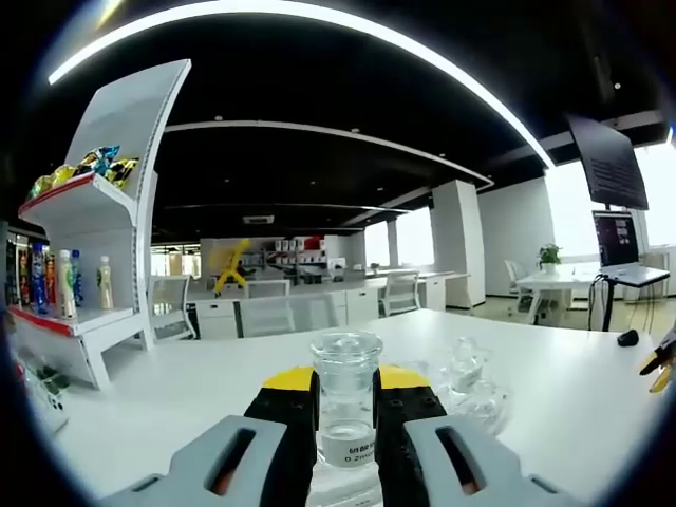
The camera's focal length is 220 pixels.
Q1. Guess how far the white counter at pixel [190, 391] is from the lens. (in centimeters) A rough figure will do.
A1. 36 cm

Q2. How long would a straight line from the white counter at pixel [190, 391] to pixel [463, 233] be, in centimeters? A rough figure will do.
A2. 443 cm

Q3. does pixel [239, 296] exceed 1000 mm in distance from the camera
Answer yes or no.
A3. yes

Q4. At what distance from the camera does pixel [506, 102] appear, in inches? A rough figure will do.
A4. 59 in

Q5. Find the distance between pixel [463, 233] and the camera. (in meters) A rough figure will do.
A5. 3.84 m

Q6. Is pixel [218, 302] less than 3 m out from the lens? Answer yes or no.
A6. yes

